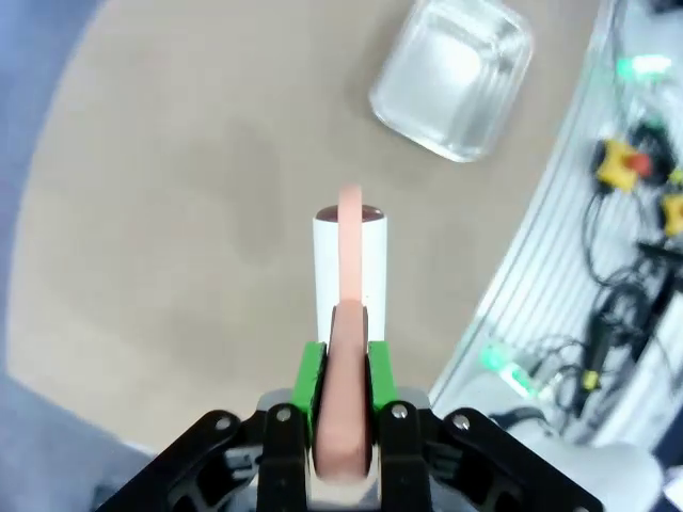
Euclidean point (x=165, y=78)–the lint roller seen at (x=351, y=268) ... 33.9 cm.
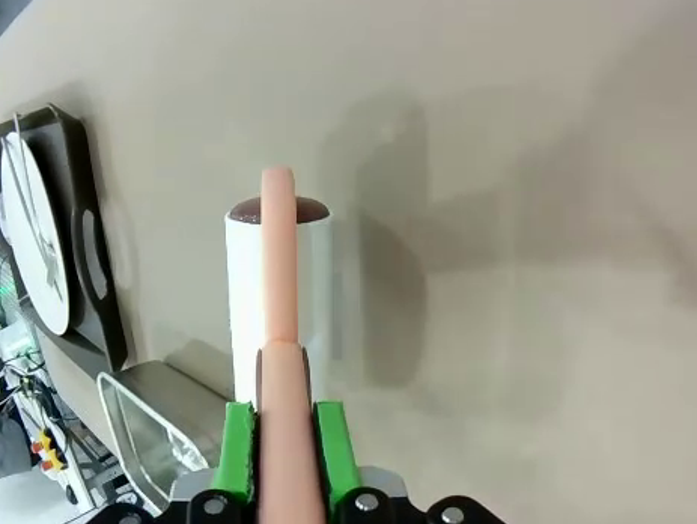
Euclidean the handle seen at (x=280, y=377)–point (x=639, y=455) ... 13.7 cm.
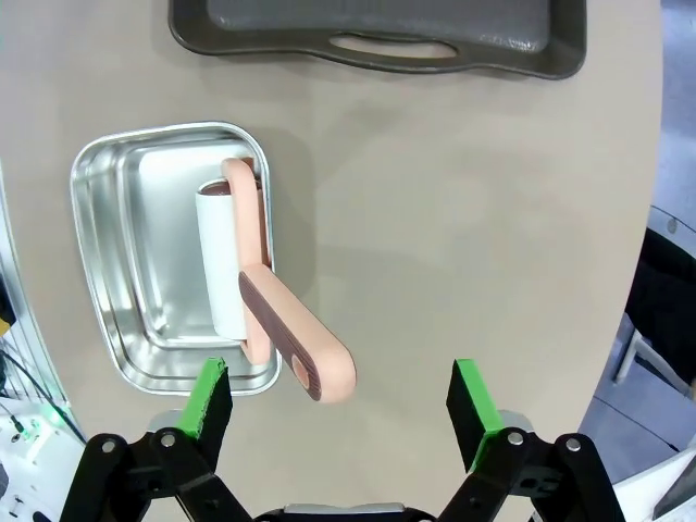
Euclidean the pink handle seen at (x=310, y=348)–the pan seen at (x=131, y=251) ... 19.8 cm.
